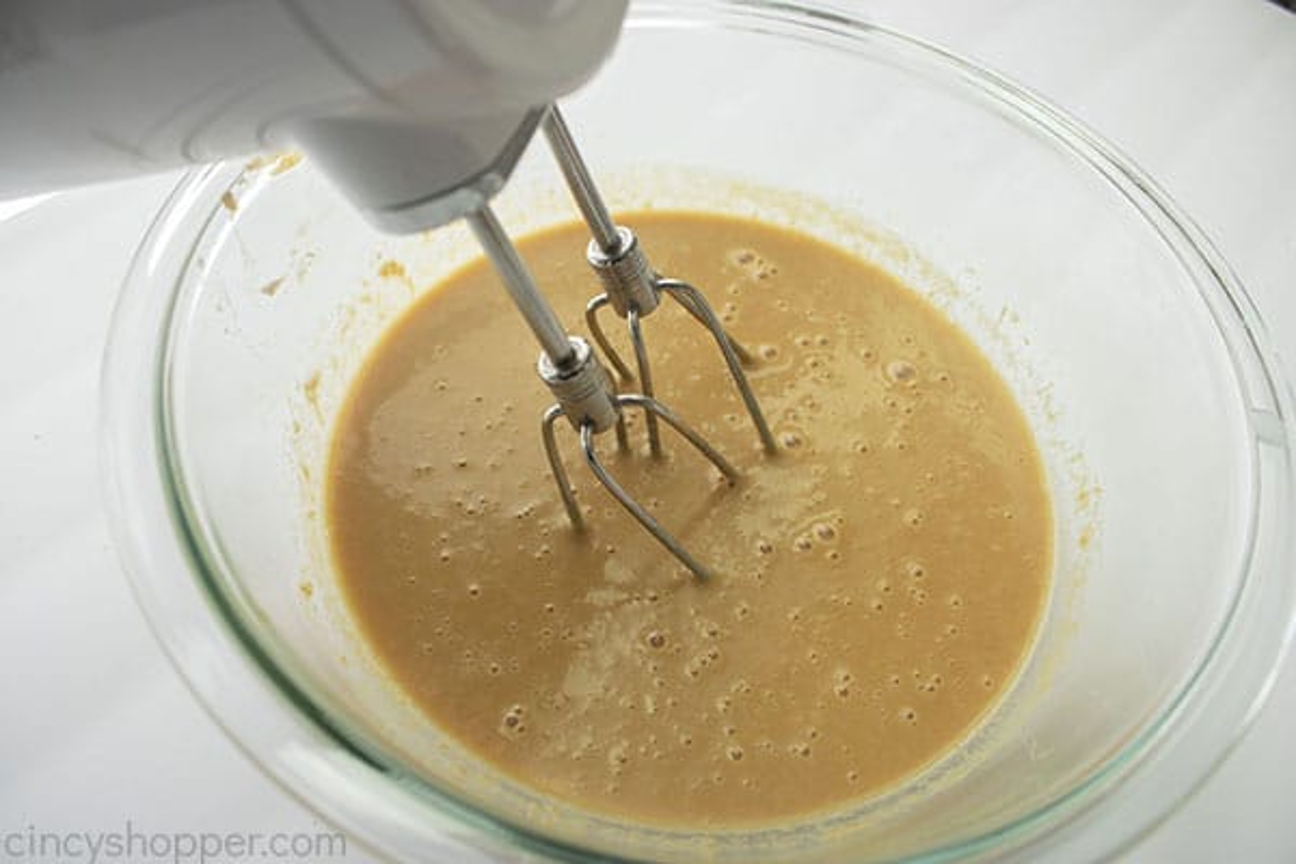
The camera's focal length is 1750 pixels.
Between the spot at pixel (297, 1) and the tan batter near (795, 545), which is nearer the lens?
the spot at pixel (297, 1)
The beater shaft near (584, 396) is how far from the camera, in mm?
386 millimeters
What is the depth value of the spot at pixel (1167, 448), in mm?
417 millimeters
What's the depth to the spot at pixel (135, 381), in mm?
385 millimeters
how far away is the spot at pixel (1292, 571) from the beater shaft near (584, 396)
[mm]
157 millimeters
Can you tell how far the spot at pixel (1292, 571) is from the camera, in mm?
372 millimeters
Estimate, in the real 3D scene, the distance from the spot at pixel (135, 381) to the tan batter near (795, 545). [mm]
161 millimeters
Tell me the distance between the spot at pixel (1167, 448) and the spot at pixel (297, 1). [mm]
243 millimeters
